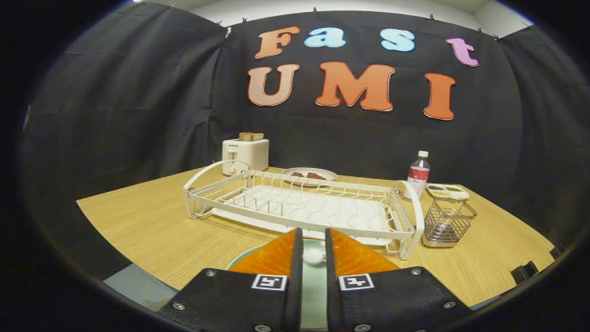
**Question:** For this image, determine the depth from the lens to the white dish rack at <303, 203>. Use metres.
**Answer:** 0.497 metres.

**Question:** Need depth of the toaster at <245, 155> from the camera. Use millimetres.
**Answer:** 686 millimetres.

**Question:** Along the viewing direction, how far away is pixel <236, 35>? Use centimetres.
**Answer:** 89.2 centimetres.

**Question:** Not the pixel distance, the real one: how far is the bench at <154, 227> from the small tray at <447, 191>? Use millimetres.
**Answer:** 823 millimetres.

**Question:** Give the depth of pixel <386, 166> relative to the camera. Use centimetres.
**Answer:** 77.7 centimetres.

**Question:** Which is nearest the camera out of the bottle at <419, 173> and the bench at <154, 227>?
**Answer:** The bench.

